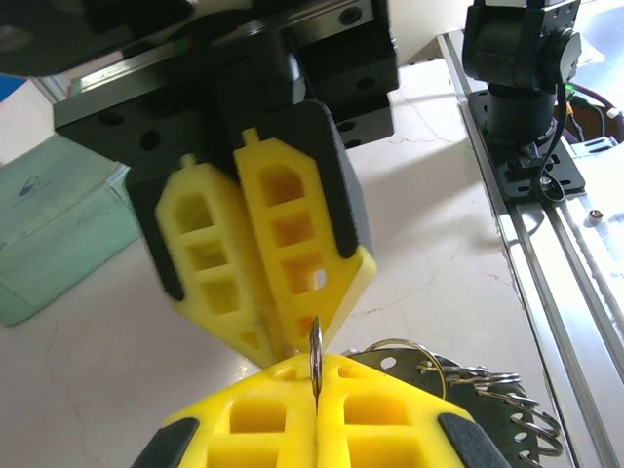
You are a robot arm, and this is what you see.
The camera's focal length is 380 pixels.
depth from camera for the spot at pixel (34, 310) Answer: 450 millimeters
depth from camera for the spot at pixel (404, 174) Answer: 432 millimeters
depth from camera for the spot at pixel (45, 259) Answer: 435 millimeters
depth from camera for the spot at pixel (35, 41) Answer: 77 millimeters
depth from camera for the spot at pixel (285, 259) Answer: 97 millimeters
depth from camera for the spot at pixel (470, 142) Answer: 435 millimeters
